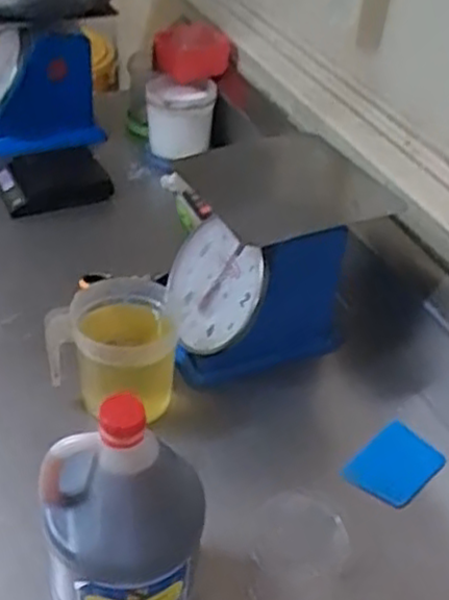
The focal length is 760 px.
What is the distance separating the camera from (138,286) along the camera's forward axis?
1001mm

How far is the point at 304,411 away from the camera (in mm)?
1057

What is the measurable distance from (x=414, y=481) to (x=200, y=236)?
1.468 ft

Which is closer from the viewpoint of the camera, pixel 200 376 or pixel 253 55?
pixel 200 376

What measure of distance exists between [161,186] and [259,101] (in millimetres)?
273

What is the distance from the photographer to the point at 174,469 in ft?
2.34

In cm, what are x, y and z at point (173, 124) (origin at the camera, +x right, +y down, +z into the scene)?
(-10.1, -34.0, 151.7)

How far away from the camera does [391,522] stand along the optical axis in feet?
3.07

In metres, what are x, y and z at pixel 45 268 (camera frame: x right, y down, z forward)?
(-0.348, -0.062, 1.461)

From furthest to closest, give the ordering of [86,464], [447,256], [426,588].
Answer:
[447,256] > [426,588] > [86,464]

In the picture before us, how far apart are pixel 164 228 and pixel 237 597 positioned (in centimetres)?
86.1

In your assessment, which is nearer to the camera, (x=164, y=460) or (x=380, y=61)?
(x=164, y=460)

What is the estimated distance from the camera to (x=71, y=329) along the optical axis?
92.3cm

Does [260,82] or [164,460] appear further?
[260,82]

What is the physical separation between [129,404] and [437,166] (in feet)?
2.36

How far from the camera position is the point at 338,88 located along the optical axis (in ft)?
4.39

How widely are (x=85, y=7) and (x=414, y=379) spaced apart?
87.6 centimetres

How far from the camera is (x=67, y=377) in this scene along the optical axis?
1.02 m

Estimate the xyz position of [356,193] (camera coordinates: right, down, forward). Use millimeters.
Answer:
(194, -156, 1161)

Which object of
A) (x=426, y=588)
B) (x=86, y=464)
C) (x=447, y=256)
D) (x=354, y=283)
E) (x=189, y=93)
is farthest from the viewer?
(x=189, y=93)

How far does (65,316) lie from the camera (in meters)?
0.96

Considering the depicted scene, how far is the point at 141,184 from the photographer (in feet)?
4.97

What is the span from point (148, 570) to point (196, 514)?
6.8cm
